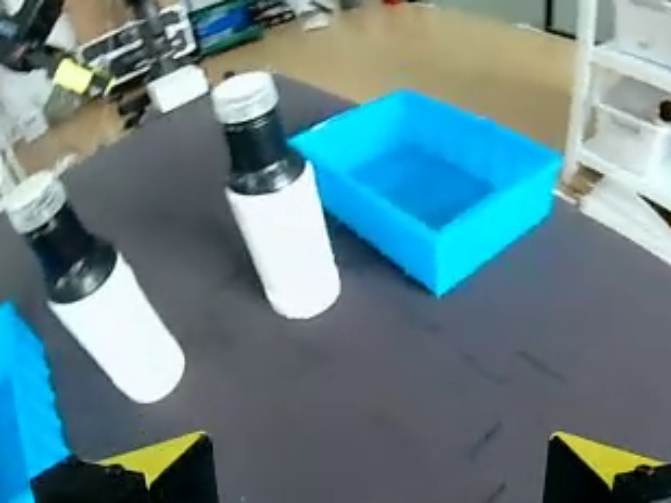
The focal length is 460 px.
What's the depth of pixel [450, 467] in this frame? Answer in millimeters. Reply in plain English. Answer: Its depth is about 270mm.
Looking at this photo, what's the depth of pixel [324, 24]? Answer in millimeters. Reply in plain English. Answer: 3739mm, roughly.
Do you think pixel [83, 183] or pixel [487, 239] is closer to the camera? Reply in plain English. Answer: Going with pixel [487, 239].
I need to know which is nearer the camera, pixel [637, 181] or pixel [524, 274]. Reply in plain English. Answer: Pixel [524, 274] is closest.
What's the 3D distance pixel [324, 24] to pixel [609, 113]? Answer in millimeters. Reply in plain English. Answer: I'd say 3061mm.
